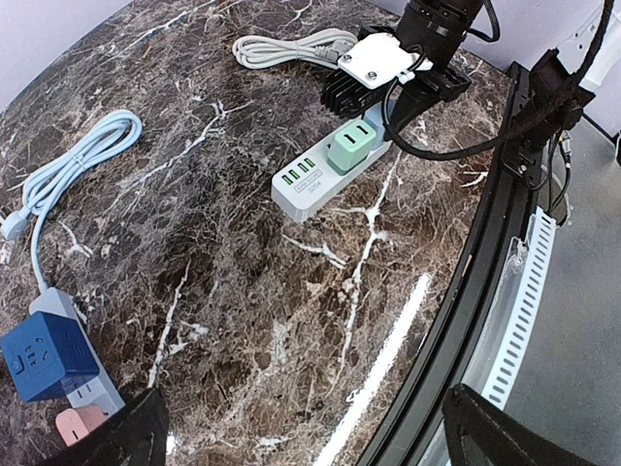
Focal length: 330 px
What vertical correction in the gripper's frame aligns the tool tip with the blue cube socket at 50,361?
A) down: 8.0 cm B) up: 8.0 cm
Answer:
A
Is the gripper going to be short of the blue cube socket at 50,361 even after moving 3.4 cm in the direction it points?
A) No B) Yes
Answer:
B
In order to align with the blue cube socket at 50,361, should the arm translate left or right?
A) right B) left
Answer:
B
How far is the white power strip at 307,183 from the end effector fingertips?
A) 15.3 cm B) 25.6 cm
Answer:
B
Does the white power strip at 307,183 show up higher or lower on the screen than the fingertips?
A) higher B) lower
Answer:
A
